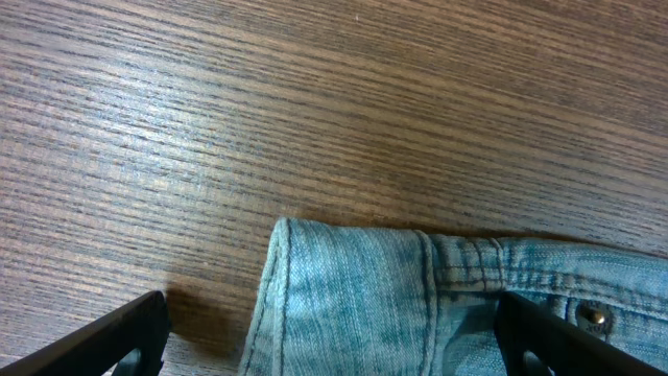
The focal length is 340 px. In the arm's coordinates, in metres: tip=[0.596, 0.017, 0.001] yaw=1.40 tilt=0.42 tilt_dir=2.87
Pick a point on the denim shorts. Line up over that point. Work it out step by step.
Denim shorts: at (379, 296)
Where the gripper would land: (331, 308)
Offset right in the image ~ 0.013 m
Offset up in the image ~ 0.004 m
Image right, in the arm's axes = (cos(yaw), sin(yaw)) = (cos(1.40), sin(1.40)) = (0.170, 0.985)
Image up, in the arm's axes = (-sin(yaw), cos(yaw)) = (-0.985, 0.170)
Move = offset right * image right + offset up * image up = 0.013 * (0.170, 0.985) + 0.004 * (-0.985, 0.170) = (-0.002, 0.013) m
New position = tip + move = (0.596, 0.017) + (-0.002, 0.013) = (0.594, 0.030) m
Distance to move = sqrt((-0.002)**2 + 0.013**2) = 0.013 m
Lined up already (within 0.02 m)? 0.013 < 0.02, so yes
